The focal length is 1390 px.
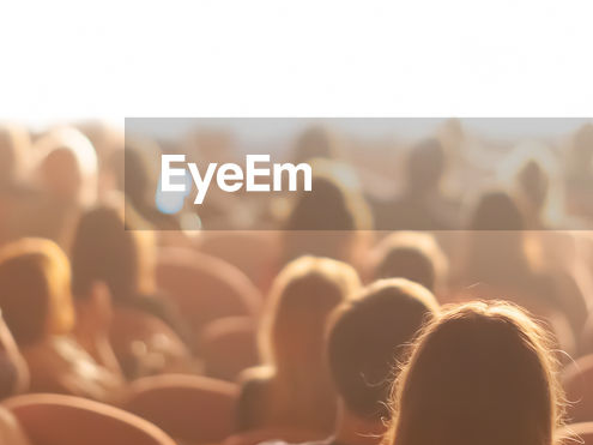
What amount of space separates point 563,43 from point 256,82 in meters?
1.33

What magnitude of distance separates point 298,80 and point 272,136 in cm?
63

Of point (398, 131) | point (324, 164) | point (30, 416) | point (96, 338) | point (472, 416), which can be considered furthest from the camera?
point (398, 131)

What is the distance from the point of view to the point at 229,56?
233 inches

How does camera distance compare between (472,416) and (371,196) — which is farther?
(371,196)

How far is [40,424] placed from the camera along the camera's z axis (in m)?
3.05

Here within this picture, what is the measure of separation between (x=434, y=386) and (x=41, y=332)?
203 centimetres

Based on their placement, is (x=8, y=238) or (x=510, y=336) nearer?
(x=510, y=336)

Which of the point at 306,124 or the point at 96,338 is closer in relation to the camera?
the point at 96,338

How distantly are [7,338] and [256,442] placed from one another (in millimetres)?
914

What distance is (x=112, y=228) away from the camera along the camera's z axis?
448 centimetres

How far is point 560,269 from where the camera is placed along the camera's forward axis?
5.07 metres

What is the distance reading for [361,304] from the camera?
2.74m

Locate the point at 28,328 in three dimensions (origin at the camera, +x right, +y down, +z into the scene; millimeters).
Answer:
(-715, 280, 3751)

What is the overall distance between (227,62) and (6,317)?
2.42 meters

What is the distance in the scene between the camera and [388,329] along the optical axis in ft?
8.80

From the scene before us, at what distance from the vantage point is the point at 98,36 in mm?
6173

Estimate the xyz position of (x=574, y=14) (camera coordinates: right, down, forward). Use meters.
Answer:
(1.16, -0.86, 5.71)

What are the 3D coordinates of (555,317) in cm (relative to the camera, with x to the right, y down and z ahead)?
(87, 32, 467)

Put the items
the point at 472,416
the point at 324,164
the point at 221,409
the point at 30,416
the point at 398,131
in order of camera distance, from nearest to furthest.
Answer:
the point at 472,416 < the point at 30,416 < the point at 221,409 < the point at 324,164 < the point at 398,131

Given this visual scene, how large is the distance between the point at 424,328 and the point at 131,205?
3.93 m

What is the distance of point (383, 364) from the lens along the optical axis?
265 centimetres

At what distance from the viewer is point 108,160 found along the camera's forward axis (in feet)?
26.9
